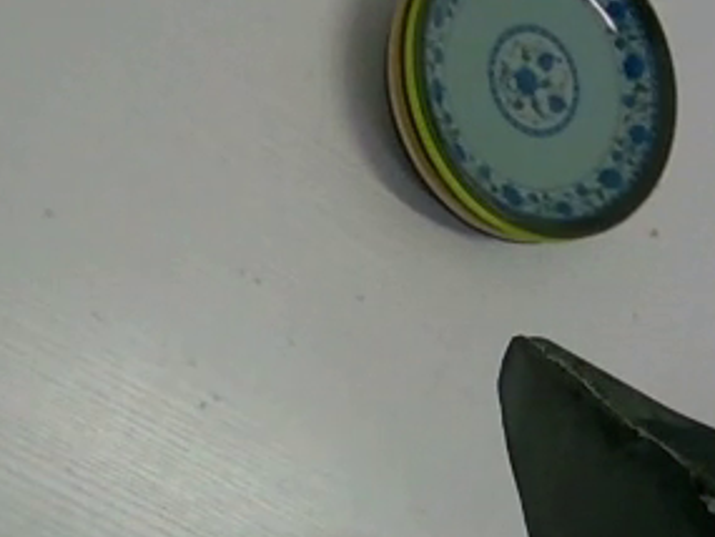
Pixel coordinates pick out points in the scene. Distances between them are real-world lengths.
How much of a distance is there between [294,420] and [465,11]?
19.8 centimetres

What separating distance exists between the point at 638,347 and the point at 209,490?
9.60 inches

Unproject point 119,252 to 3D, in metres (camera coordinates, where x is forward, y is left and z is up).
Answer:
(0.387, 0.096, 0.007)

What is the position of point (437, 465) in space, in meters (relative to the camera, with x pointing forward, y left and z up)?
(0.454, -0.035, -0.089)

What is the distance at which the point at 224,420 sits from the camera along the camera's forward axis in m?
0.404

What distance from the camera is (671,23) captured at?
559mm

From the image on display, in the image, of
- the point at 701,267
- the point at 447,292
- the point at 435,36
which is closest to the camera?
the point at 435,36

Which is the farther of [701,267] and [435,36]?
[701,267]

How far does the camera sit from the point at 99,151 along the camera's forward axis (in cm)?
38.6

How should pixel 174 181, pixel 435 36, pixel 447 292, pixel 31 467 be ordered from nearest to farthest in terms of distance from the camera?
1. pixel 31 467
2. pixel 174 181
3. pixel 435 36
4. pixel 447 292

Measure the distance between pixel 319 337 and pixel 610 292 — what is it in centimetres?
16.9

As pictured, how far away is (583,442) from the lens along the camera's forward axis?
0.119 meters

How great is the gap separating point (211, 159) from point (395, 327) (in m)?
0.113

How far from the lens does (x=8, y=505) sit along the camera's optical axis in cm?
35.6

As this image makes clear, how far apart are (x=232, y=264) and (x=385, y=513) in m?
0.130

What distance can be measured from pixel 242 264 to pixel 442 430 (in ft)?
0.405

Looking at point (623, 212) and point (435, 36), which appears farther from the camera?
point (623, 212)

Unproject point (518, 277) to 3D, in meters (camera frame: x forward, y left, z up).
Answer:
(0.487, -0.076, -0.004)

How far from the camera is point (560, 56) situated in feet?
1.568

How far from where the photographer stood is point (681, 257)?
545 millimetres

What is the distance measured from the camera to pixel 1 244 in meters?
0.363

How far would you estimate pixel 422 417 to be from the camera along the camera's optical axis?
453 mm

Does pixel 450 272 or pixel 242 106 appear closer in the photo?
pixel 242 106
